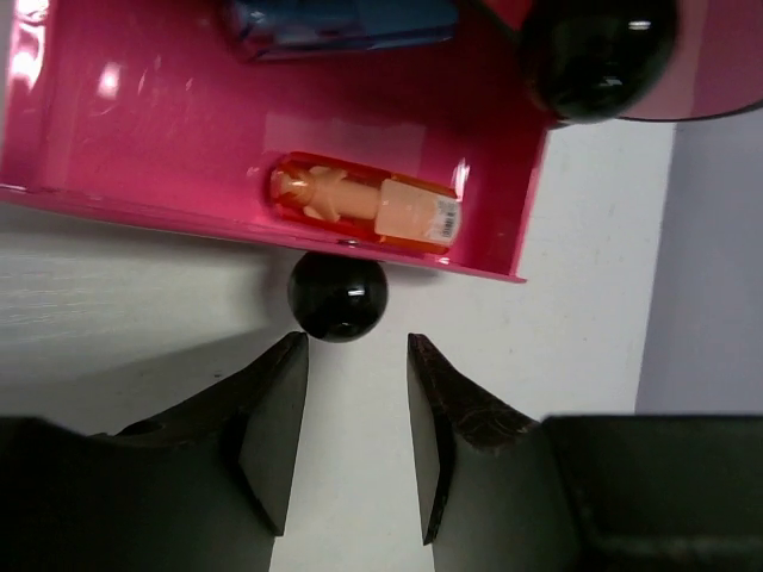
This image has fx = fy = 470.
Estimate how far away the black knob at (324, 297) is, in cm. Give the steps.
Physical size ≈ 3.0 cm
Endpoints: (288, 292), (385, 306)
Size in pixels = sqrt((385 - 288)^2 + (306 - 292)^2) = 98 px
Distance from the camera = focal length * physical size / size in pixels = 470 * 3.0 / 98 = 14.4 cm
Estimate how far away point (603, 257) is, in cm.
39.3
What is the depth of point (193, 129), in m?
0.126
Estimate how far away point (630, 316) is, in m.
0.472
